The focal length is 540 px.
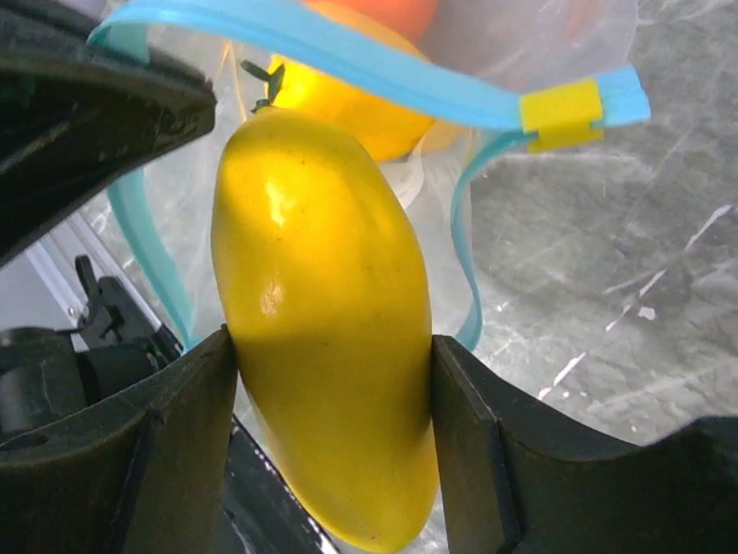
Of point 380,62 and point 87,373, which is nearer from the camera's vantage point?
point 380,62

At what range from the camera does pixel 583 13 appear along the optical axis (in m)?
0.286

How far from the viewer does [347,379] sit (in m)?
0.120

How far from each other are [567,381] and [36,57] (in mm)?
280

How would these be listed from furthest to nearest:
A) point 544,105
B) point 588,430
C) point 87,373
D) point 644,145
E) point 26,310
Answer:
point 26,310 > point 87,373 > point 644,145 > point 544,105 > point 588,430

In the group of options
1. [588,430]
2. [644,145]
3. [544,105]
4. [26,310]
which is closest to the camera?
[588,430]

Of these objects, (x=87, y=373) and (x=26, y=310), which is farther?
(x=26, y=310)

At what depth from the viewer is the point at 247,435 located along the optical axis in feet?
1.358

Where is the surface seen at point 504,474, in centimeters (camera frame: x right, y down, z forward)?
(1.9, 2.7, 7.4)

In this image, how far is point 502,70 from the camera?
1.012 ft

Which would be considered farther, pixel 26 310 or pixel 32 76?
pixel 26 310

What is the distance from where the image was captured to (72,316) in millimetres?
520

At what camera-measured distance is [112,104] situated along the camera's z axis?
0.374 feet

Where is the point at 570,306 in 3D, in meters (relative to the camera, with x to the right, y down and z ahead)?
(0.109, 0.016, 0.294)

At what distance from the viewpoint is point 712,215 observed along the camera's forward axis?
260 millimetres

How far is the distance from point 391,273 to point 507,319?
205 millimetres

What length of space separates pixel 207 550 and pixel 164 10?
0.349 feet

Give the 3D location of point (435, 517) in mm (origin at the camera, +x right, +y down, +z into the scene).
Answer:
(41, 150, 336)

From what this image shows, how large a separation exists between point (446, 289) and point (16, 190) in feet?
0.776

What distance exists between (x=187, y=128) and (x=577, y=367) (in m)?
0.240

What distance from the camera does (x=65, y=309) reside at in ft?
1.730

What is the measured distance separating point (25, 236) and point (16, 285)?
1.787 feet

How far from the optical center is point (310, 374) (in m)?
0.120
